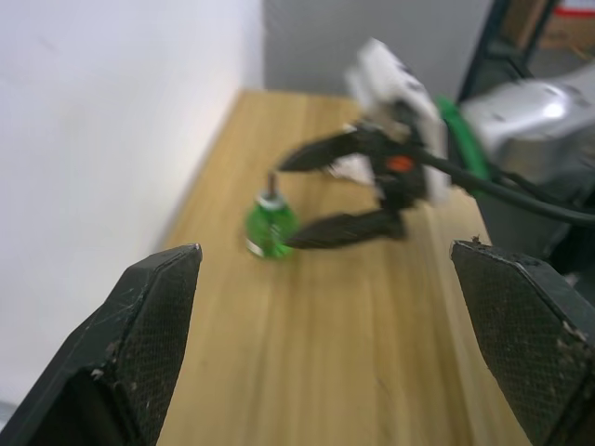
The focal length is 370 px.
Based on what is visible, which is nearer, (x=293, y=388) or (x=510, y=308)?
(x=510, y=308)

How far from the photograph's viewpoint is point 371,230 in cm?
26.4

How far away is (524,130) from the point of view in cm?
21.5

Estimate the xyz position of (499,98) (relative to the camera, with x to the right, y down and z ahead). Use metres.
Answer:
(0.129, -0.078, 0.231)

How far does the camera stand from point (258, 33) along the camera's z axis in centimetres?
63.3

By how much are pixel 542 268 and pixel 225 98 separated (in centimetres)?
46.8

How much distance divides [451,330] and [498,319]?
206 mm

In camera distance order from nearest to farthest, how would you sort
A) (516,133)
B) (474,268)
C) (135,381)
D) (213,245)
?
(135,381), (474,268), (516,133), (213,245)

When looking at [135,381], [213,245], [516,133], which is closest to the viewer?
[135,381]

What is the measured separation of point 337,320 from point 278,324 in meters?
0.04

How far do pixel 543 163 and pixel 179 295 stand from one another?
229 mm

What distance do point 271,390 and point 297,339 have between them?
0.127 feet

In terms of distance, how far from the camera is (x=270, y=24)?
25.13 inches

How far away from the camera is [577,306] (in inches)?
2.52

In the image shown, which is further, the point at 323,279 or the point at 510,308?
the point at 323,279

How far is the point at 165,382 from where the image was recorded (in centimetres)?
7.4

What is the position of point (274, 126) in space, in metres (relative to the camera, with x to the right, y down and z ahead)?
(-0.027, -0.121, 0.465)

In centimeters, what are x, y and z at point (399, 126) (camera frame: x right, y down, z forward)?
(6.2, -5.8, 22.1)

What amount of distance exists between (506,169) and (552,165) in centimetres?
2.9

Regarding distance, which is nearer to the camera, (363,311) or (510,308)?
(510,308)

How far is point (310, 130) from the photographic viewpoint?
0.46 metres

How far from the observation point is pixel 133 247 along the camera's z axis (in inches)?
11.30

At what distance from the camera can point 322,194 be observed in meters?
0.37
